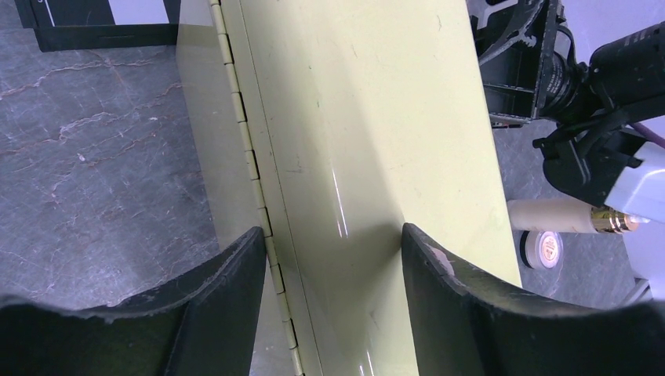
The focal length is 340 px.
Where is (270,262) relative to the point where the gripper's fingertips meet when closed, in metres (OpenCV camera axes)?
(-0.027, 0.013, -0.002)

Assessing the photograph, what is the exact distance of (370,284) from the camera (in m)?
0.138

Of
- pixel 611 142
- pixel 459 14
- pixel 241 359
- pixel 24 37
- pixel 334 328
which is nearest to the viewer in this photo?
pixel 241 359

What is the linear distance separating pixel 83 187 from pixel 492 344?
0.296 metres

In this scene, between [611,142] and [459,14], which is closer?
[459,14]

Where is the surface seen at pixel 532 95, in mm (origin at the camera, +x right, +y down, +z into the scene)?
(149, -71, 258)

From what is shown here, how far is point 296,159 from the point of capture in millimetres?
135

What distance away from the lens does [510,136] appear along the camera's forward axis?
1.622 ft

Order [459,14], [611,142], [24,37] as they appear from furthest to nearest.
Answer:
[611,142], [24,37], [459,14]

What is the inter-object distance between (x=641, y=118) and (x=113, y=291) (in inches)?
17.62

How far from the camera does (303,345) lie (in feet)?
0.467

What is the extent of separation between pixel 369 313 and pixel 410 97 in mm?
100

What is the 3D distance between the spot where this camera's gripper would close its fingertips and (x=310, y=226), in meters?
0.018

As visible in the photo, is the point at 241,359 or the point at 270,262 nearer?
the point at 241,359

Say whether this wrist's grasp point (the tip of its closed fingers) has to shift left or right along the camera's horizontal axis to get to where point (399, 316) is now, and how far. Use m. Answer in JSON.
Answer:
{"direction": "right", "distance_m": 0.028}

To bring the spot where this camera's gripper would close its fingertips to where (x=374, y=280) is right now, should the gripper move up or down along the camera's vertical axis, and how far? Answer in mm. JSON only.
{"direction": "down", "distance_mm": 19}

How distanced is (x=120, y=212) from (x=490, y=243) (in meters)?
0.268

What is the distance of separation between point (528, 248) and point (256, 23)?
482mm

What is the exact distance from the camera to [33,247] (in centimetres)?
24.0

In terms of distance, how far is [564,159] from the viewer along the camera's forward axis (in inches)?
12.70

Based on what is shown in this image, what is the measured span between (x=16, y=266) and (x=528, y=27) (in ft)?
1.338

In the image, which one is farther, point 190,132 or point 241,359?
point 190,132

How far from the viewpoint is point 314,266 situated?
0.441 feet

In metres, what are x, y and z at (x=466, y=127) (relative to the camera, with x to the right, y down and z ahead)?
(0.069, -0.033, 0.182)

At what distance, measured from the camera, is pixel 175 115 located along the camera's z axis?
28.8 cm

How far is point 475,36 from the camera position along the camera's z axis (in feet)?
1.010

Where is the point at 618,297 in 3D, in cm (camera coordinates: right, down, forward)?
(51.2, 19.8, 61.2)
